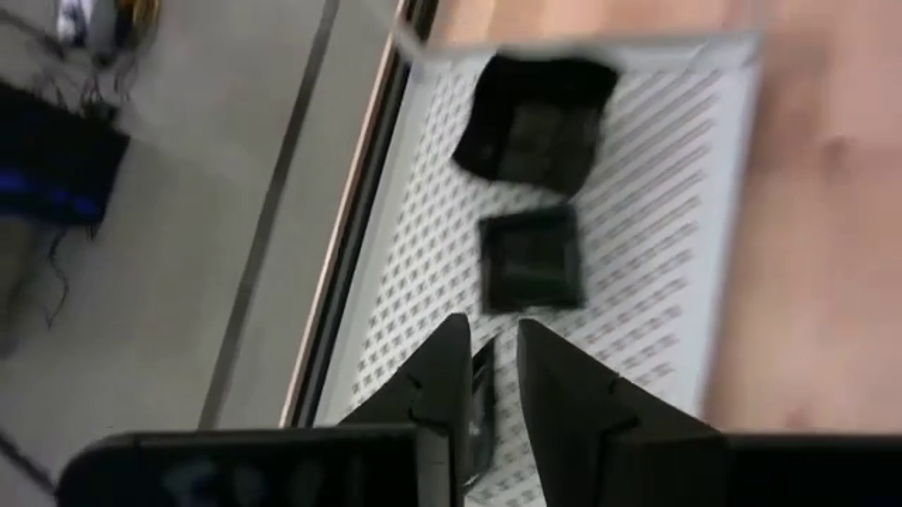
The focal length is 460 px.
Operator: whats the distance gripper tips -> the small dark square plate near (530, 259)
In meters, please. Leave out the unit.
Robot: 0.175
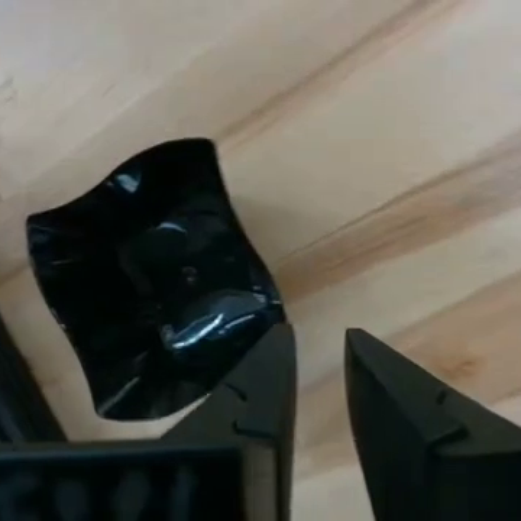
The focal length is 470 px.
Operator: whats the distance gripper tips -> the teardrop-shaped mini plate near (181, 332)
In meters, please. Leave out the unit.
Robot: 0.072
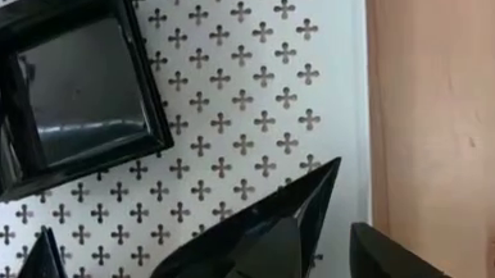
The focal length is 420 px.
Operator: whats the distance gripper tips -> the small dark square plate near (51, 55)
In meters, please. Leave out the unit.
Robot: 0.119
